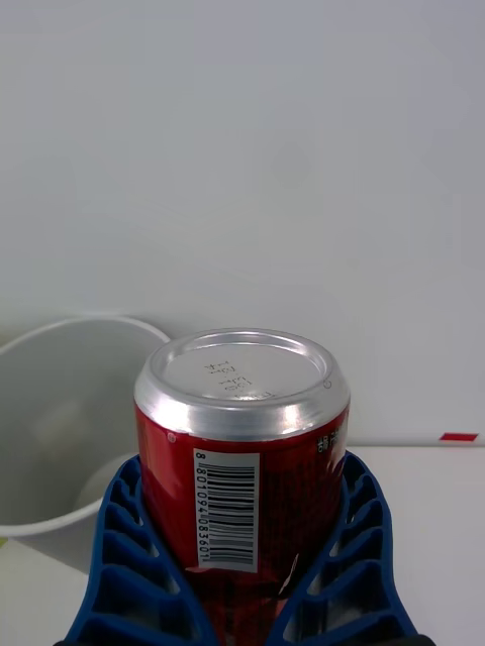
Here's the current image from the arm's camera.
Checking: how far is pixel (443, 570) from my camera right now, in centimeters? 41.7cm
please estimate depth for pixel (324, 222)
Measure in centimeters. 30.4cm
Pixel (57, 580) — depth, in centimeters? 43.6cm
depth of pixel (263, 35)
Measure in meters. 0.224m
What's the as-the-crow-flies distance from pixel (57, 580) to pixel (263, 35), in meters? 0.542m
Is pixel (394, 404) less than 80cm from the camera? yes
